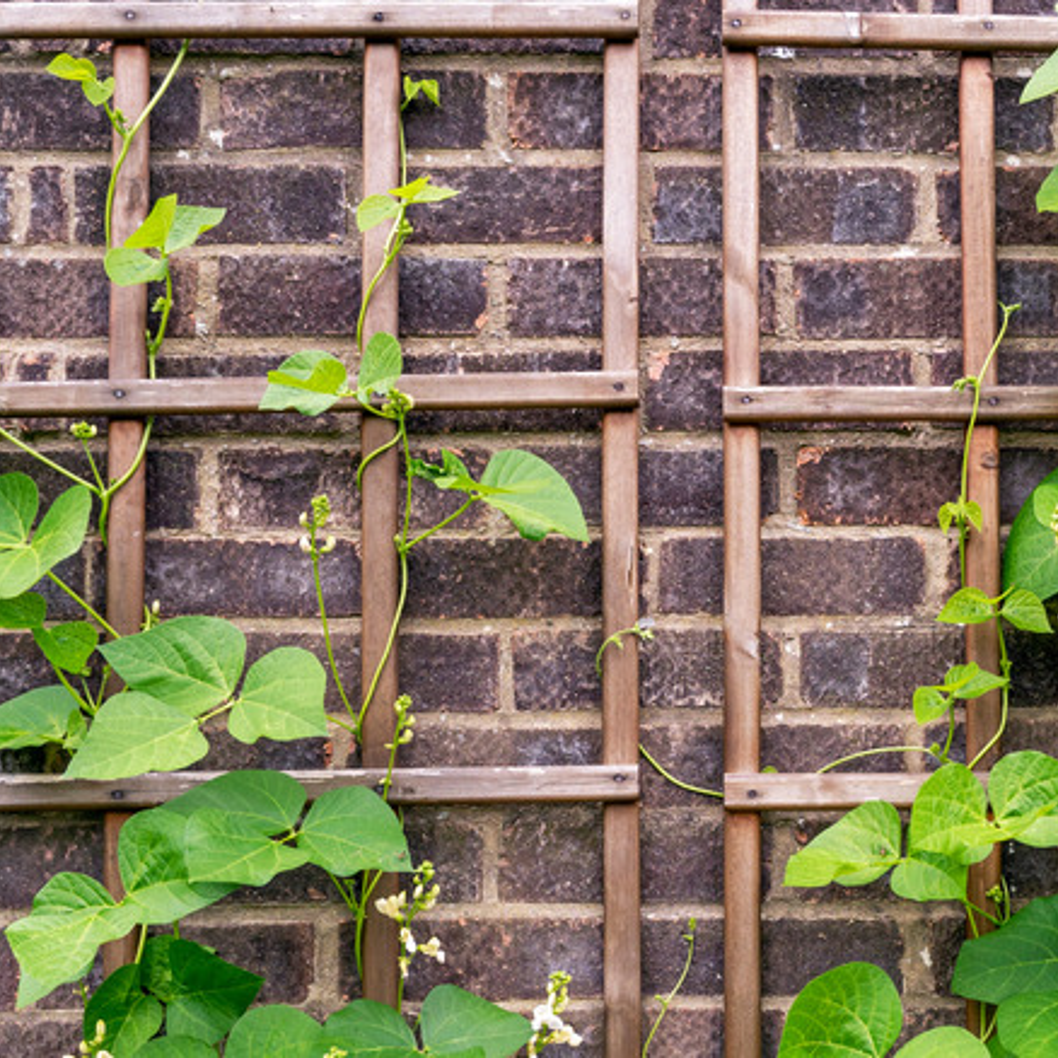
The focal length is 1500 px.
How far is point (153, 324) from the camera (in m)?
1.221
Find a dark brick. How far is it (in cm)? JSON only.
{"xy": [42, 114], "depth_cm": 122.7}
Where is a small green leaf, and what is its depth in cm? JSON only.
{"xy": [10, 725], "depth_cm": 115.6}
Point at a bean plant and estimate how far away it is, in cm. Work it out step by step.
Position in the image: (196, 682)
Opposite edges: (59, 59), (283, 1051)
Size in the image = sqrt((283 - 59)^2 + (1051 - 59)^2) = 1017 px
Real size ≈ 76.7 cm
Depth = focal length * real size / size in the image = 1500 * 76.7 / 1017 = 113.1 cm
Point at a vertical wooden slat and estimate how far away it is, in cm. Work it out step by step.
Position in the image: (380, 491)
Opposite edges: (380, 42), (380, 998)
Size in the image = 998 - 42 = 956 px
Real size ≈ 76.1 cm
Depth = focal length * real size / size in the image = 1500 * 76.1 / 956 = 119.4 cm
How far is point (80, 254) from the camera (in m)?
1.227
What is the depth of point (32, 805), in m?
1.181
